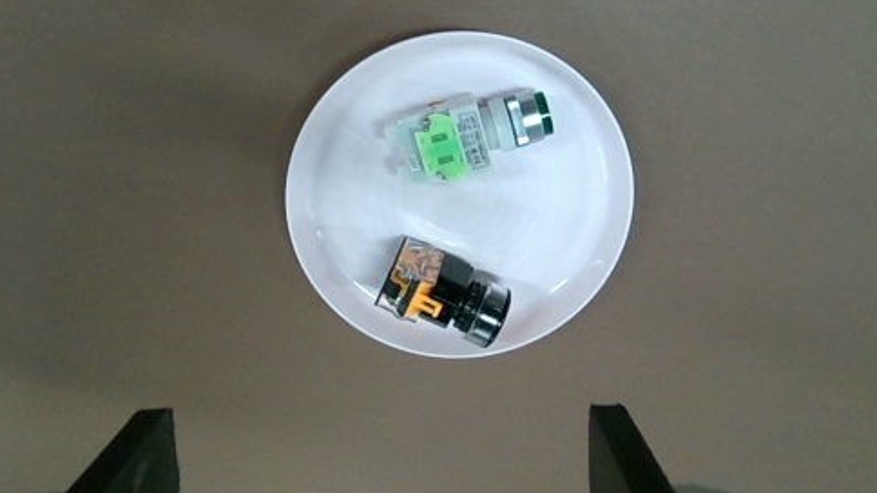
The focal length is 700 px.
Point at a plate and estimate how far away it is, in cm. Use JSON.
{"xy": [539, 220], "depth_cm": 39.0}
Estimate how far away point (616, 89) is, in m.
0.372
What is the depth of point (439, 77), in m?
0.362
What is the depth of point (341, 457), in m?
0.438
